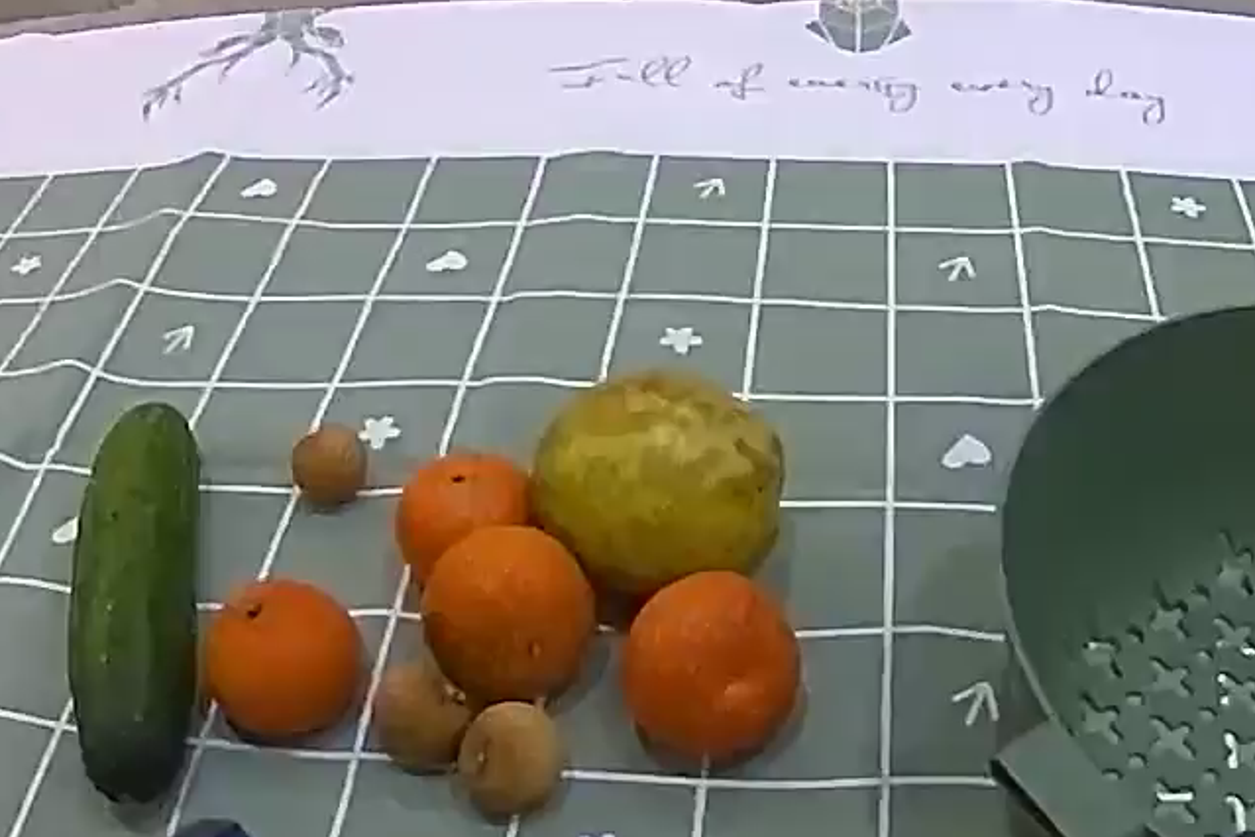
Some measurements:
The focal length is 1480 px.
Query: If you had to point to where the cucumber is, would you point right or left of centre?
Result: Left.
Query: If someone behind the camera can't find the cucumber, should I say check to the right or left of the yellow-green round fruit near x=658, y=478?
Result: Left.
